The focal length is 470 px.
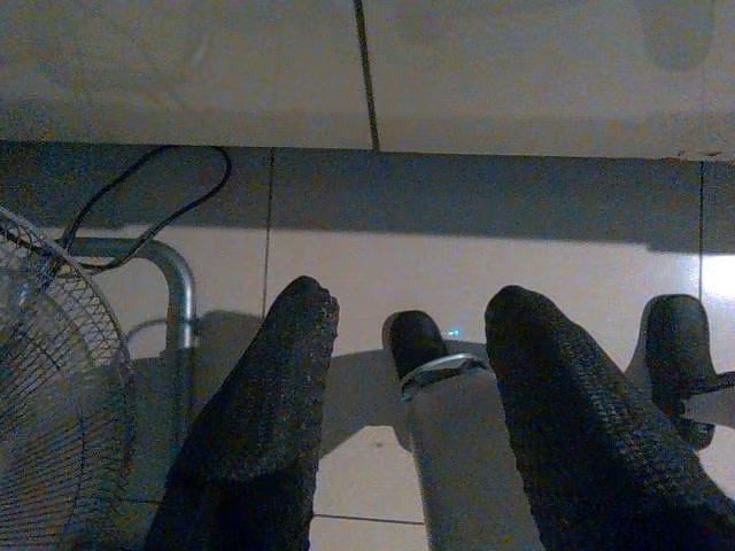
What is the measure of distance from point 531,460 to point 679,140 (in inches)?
20.60

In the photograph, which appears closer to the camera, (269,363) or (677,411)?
(269,363)

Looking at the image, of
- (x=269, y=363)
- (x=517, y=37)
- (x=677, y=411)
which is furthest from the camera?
(x=677, y=411)

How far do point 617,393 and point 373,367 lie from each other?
22.12 inches

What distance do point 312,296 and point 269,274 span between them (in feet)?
1.806

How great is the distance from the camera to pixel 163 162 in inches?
24.97

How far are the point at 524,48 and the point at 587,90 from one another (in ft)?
0.270

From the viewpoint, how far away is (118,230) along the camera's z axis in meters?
0.633

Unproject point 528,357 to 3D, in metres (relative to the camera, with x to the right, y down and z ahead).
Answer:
(0.028, 0.014, 0.080)

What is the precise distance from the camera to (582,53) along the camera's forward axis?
316 mm

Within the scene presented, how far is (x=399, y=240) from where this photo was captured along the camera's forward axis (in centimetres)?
61.9

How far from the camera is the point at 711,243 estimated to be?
592mm

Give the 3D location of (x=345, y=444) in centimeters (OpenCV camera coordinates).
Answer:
(-3.4, 22.5, 61.3)

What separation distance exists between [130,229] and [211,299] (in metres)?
0.151

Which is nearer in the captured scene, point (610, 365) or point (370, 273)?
point (610, 365)

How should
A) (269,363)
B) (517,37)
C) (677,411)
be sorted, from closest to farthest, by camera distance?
(269,363) < (517,37) < (677,411)

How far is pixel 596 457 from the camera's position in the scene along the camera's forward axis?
0.060 meters

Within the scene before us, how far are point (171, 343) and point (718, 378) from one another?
0.681 m

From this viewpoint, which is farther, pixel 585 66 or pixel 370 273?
pixel 370 273

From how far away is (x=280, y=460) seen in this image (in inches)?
2.37

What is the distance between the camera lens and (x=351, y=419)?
614 mm

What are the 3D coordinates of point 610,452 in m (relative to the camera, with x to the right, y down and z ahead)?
(0.031, 0.023, 0.059)

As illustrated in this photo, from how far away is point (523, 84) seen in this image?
0.360 meters
